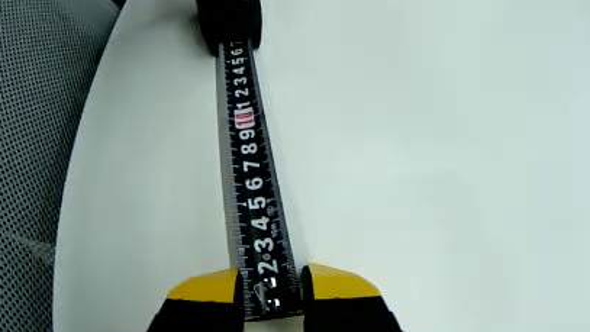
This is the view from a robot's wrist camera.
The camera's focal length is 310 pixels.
[request] How wide is the tape measure, for grasping purposes?
[reply] 0.026 meters
[request] From where this photo was taken, how far away is the tape measure?
[reply] 0.128 meters
